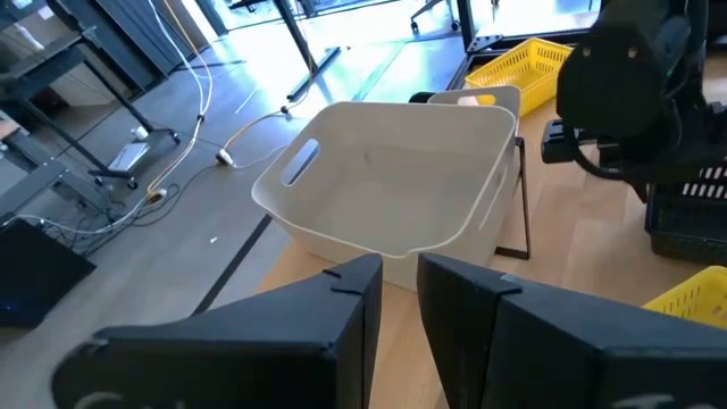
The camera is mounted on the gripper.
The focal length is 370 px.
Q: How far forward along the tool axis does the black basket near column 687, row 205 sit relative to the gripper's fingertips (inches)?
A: 11.0
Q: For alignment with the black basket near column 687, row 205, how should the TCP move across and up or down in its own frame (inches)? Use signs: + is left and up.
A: [-13.4, -3.0]
